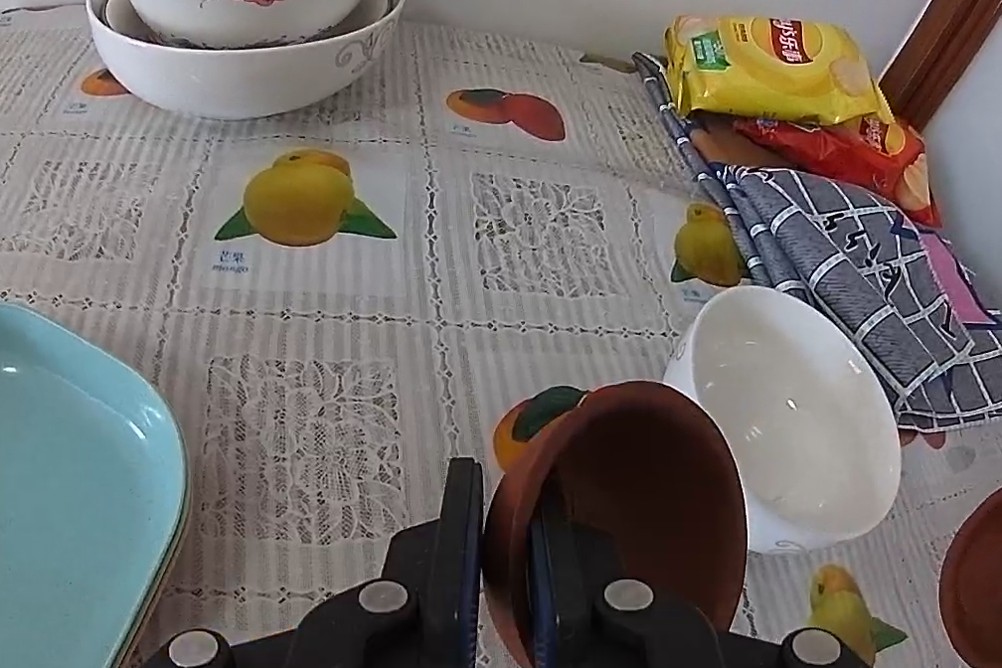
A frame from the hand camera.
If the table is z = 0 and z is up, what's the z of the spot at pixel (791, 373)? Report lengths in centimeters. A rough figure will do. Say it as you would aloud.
three centimetres
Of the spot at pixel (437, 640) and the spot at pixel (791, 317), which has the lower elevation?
the spot at pixel (791, 317)
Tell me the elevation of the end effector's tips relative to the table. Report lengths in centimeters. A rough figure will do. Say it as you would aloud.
ten centimetres
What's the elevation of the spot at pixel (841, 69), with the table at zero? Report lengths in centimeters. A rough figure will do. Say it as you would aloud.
eleven centimetres
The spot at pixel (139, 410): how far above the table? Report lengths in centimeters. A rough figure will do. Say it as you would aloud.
three centimetres
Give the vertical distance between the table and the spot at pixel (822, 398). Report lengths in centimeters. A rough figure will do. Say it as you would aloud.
four centimetres
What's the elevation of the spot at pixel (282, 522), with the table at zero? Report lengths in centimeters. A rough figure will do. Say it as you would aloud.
zero centimetres
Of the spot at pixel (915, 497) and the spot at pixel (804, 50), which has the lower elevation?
the spot at pixel (915, 497)
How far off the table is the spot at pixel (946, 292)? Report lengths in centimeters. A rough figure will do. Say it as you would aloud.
four centimetres
